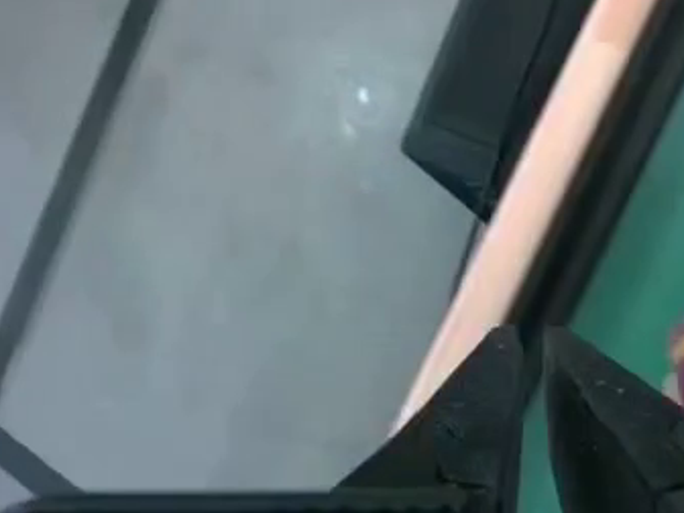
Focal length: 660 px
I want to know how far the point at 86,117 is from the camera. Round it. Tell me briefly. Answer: I'd estimate 58 in.
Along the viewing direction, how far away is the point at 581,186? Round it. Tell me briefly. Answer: Its depth is about 8 in.
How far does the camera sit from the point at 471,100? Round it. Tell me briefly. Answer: Around 22 in.
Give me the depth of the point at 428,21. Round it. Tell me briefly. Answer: The point at 428,21 sits about 44 in away.
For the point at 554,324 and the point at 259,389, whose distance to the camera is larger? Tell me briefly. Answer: I'd go with the point at 259,389.
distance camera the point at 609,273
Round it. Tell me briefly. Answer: About 8 in from the camera.
